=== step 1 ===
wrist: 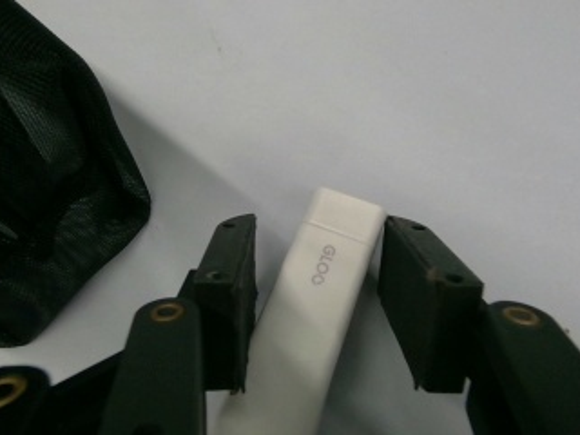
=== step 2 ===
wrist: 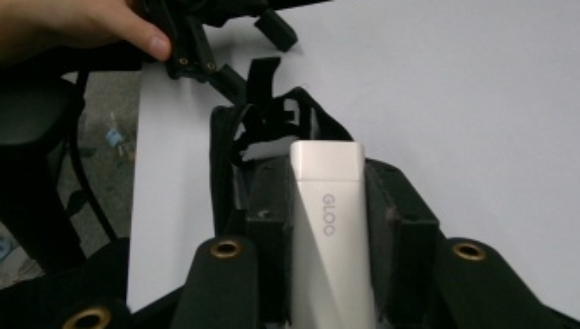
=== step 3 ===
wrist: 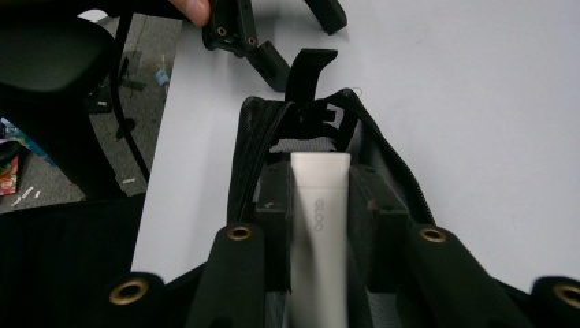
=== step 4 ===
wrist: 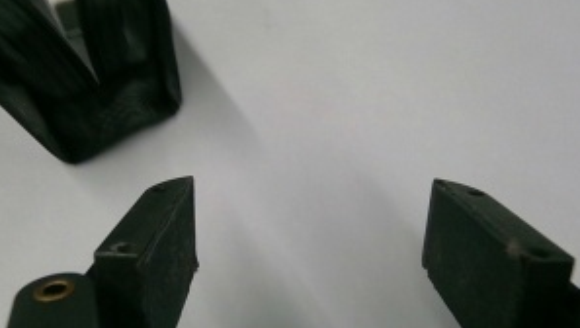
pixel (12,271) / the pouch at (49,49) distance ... 79 millimeters
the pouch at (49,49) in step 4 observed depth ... 127 millimeters
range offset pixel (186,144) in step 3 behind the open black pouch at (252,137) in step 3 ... 83 millimeters
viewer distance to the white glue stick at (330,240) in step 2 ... 92 millimeters
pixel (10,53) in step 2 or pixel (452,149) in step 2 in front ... pixel (452,149) in step 2
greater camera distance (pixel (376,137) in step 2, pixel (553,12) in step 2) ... pixel (553,12) in step 2
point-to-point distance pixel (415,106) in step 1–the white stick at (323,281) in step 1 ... 84 millimeters
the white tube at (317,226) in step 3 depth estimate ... 93 millimeters
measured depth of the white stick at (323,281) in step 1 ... 84 millimeters
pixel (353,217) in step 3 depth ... 89 millimeters
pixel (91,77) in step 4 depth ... 140 millimeters
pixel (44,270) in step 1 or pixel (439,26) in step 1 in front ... pixel (44,270) in step 1
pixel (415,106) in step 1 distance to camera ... 138 millimeters
